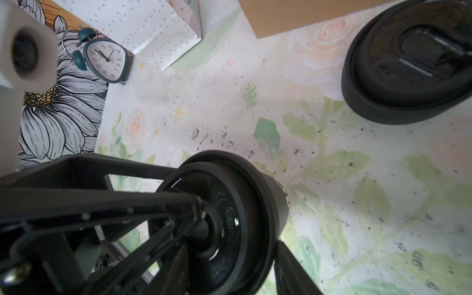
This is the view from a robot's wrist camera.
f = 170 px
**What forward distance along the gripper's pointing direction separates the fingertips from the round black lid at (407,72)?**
Roughly 7.2 centimetres

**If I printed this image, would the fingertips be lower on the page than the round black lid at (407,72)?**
Yes

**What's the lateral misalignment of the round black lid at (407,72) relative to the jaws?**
12.8 centimetres right

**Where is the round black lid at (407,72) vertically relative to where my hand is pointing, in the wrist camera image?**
8.4 centimetres up

